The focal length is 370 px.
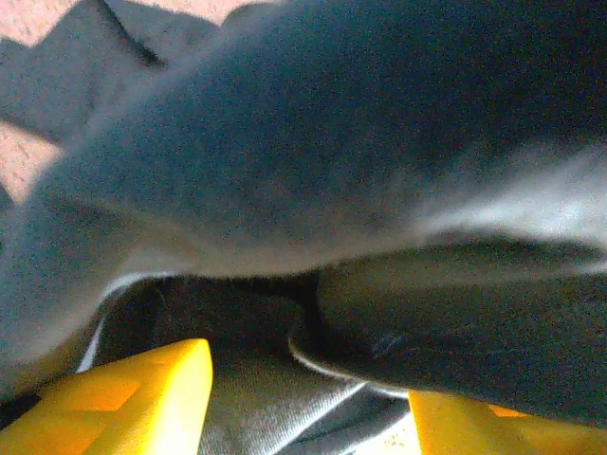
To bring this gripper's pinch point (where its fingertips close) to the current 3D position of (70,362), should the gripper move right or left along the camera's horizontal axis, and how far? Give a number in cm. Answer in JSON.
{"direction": "left", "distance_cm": 4.6}

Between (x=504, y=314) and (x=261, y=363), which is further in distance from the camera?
(x=261, y=363)

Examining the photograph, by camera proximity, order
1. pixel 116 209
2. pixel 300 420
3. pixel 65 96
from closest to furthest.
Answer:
pixel 116 209 < pixel 300 420 < pixel 65 96

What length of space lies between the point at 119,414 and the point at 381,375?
54mm

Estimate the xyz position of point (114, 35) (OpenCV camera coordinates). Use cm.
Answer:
(-11.8, -12.0, 22.9)

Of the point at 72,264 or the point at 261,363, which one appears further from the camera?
the point at 261,363

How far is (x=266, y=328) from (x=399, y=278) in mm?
53

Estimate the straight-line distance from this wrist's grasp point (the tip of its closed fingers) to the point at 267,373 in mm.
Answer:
21

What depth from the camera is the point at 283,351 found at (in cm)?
11.1

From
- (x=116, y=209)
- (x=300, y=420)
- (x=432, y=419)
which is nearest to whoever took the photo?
(x=116, y=209)

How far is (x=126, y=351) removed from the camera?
100mm

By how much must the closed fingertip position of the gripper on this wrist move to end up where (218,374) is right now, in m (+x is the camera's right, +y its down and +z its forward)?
(-0.026, 0.009, 0.013)

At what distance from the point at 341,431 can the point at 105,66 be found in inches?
9.68

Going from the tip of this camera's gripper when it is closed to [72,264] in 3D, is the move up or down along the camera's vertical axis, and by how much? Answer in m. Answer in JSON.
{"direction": "up", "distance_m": 0.028}

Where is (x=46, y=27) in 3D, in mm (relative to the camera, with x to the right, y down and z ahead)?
(-162, -126, 231)

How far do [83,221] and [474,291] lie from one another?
7.0 cm

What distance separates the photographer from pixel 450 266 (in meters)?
0.067

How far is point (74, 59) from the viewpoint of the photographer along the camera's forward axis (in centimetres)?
22.8

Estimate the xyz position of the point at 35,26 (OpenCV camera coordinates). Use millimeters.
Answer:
(-168, -126, 229)

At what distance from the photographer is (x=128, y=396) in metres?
0.067

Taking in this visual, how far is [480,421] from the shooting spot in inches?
2.30

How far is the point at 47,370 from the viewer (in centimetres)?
6.6

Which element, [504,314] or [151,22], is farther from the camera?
[151,22]

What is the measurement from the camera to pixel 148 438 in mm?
61

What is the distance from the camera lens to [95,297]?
0.210 ft

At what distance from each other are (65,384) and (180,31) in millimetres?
221
